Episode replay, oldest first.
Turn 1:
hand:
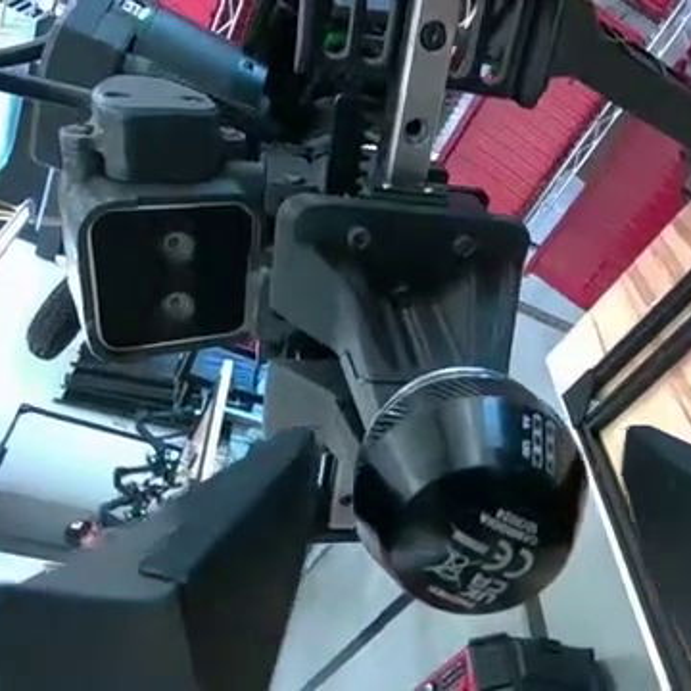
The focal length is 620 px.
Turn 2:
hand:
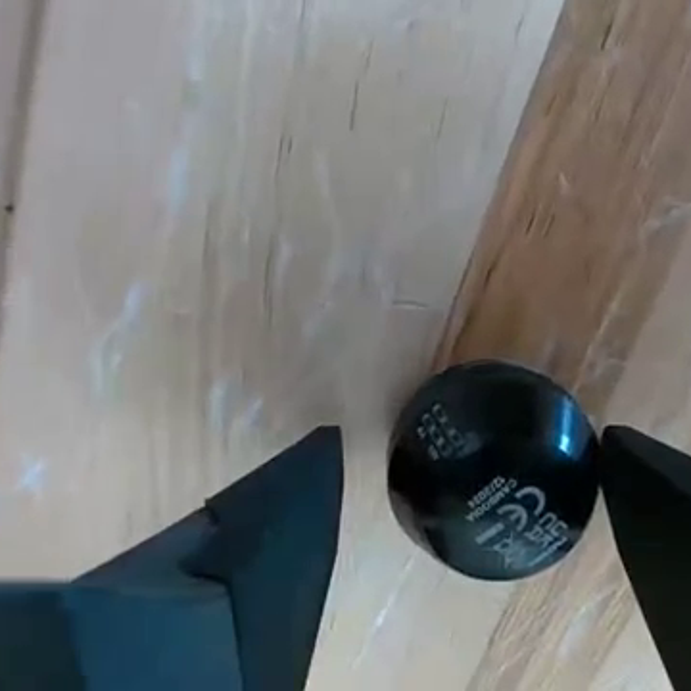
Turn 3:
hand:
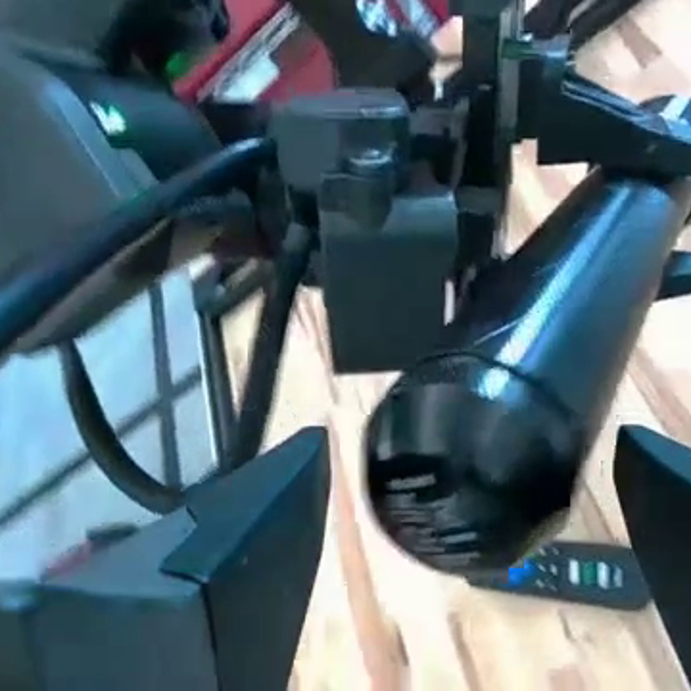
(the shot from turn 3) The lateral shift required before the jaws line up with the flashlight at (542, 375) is 0.01 m right.
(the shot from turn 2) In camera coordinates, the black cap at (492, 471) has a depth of 0.09 m.
